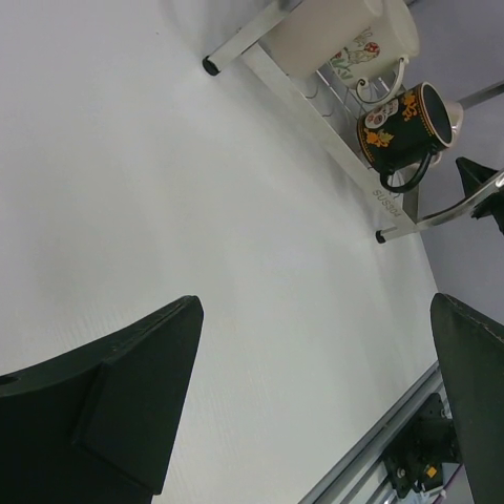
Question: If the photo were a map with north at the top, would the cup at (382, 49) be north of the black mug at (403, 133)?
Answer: Yes

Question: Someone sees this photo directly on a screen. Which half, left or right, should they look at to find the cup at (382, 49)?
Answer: Right

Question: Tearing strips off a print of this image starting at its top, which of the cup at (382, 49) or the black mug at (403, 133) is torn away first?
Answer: The cup

